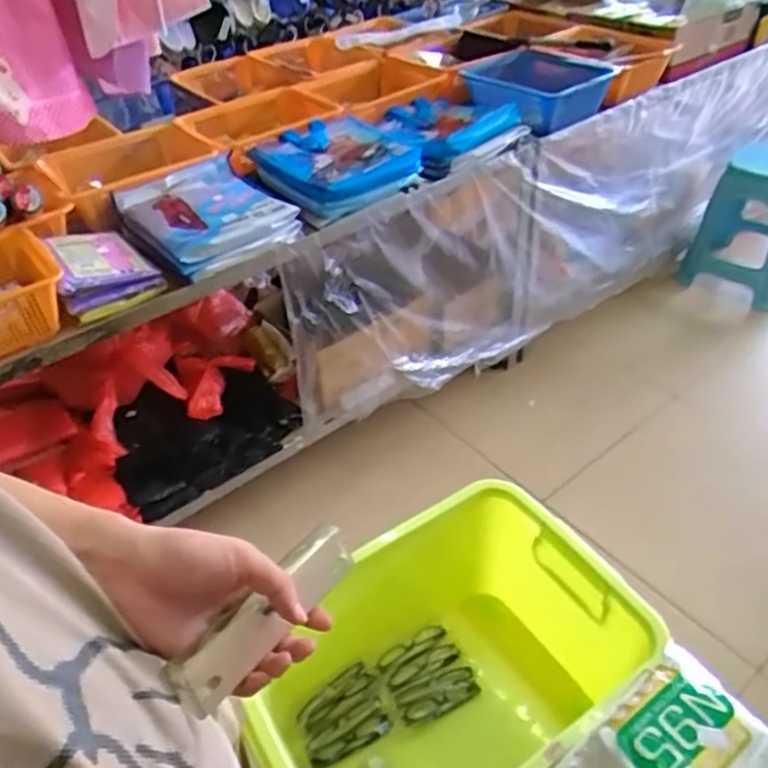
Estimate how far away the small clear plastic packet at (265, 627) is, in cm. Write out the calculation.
Edge pixels: (180, 699), (346, 548)
Real span ≈ 15.3 cm
Span in pixels = √((346 - 180)² + (699 - 548)²) = 224 px
Focal length ≈ 660 px
Distance = focal length × real span / span in pixels = 660 × 15.3 / 224 = 45.1 cm
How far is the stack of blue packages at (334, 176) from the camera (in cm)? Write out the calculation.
Edge pixels: (249, 153), (421, 171)
Real span ≈ 42.9 cm
Span in pixels = √((421 - 249)² + (171 - 153)²) = 173 px
Distance = focal length × real span / span in pixels = 660 × 42.9 / 173 = 163.7 cm
